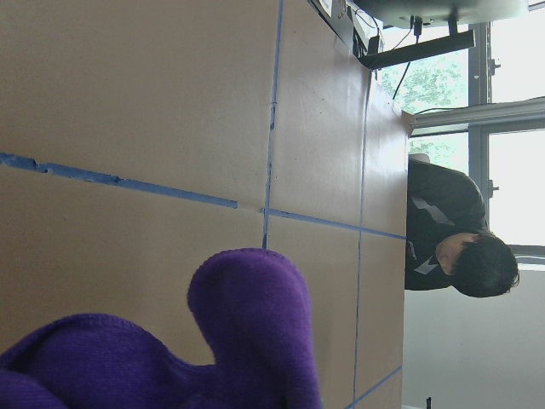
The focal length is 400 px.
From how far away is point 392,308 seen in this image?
45.65 inches

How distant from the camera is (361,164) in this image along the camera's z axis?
965 millimetres

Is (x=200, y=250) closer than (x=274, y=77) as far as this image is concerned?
Yes

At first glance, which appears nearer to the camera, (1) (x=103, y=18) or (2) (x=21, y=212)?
(2) (x=21, y=212)

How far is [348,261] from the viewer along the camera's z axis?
35.27 inches

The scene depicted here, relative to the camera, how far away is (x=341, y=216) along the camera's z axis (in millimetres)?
861

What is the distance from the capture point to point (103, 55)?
1.265ft

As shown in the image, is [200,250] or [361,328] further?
[361,328]

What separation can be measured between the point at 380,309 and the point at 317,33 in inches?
28.16

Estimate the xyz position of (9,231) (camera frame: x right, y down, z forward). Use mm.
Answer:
(-210, 20, 315)

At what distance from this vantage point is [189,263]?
48.1cm

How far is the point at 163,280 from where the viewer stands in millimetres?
448

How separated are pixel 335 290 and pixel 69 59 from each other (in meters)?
0.653

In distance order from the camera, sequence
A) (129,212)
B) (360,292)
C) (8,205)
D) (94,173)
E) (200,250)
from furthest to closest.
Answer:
(360,292)
(200,250)
(129,212)
(94,173)
(8,205)

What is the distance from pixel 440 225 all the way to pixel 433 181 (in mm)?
174

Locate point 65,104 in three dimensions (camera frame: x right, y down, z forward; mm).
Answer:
(-186, -92, 354)

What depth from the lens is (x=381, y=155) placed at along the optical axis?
3.575 feet

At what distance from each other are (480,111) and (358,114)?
2.023ft

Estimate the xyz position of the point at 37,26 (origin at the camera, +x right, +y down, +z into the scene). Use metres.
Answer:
(-0.199, -0.153, 0.334)

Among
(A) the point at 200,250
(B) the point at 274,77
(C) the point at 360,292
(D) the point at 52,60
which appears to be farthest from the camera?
(C) the point at 360,292

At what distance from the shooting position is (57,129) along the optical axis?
348mm

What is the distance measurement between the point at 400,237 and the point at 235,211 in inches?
32.57
